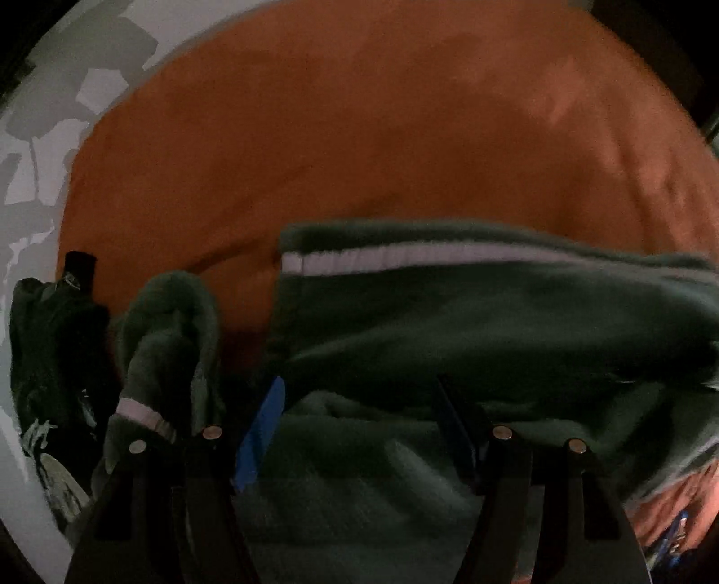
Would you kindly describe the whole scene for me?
In a dimly lit view, a rumpled green item with pale pink trim lies on a broad orange cloth-covered surface. A dark bundle sits at the left edge, near a grey and white patterned area. The dark gripper fingers, with some blue on them, reach in from the bottom.
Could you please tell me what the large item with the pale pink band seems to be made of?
It seems to be made of a soft, fleecy fabric.
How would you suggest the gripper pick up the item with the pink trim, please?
Please pinch a raised fold or an edge gently and lift slowly, as it is limp and could droop or unfold.
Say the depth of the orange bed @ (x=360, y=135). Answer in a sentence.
The camera is 21.6 cm from the orange bed @ (x=360, y=135).
